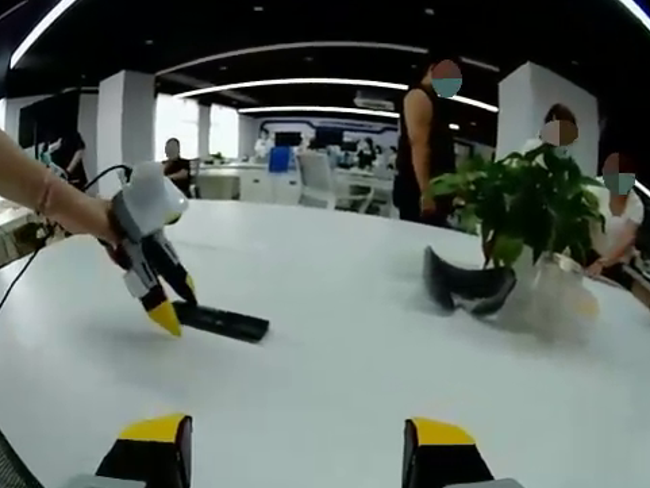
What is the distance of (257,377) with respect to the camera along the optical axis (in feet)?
0.859

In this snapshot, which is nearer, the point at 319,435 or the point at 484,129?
the point at 319,435

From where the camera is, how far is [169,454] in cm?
6.1

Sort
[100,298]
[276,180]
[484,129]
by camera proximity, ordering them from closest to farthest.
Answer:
[100,298], [276,180], [484,129]

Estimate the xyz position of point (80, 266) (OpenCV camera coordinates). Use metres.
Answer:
(-0.536, 0.032, 0.458)

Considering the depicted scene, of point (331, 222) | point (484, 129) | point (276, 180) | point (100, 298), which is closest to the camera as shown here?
point (100, 298)

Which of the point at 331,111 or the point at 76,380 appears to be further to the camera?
the point at 331,111

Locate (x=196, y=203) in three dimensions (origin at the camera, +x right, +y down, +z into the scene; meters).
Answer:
(-0.553, -0.189, 1.148)

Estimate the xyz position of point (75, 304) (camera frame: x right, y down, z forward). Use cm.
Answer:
(-40.5, 8.6, 32.4)

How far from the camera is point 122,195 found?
9.59 inches

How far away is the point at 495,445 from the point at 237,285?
0.429 metres

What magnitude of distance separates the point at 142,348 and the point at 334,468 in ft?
0.834

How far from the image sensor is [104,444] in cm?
14.0

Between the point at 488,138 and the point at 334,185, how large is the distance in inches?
137.00

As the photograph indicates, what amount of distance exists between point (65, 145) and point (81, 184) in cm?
39.3

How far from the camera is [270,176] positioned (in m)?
2.777

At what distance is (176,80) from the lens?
12.250ft

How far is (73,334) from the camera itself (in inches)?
10.24

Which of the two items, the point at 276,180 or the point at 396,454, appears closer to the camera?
the point at 396,454

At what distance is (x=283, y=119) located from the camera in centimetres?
491.3

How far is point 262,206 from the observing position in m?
1.128

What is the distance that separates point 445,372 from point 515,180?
32.3cm

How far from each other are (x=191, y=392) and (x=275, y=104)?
546.5 centimetres
